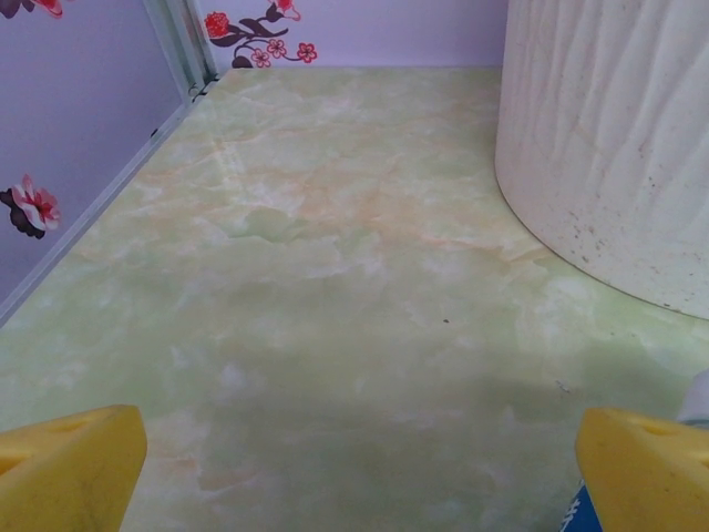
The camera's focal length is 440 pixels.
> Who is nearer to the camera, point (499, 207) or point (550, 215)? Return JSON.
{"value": "point (550, 215)"}
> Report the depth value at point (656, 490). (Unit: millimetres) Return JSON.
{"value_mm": 70}
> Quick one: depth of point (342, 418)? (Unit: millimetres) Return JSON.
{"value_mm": 172}
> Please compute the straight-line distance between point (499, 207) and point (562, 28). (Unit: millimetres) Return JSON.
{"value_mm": 104}
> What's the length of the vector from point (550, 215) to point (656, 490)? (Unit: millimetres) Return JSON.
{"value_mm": 159}
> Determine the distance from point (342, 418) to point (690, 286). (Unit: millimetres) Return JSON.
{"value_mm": 151}
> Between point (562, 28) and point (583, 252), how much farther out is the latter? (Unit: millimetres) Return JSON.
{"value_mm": 43}
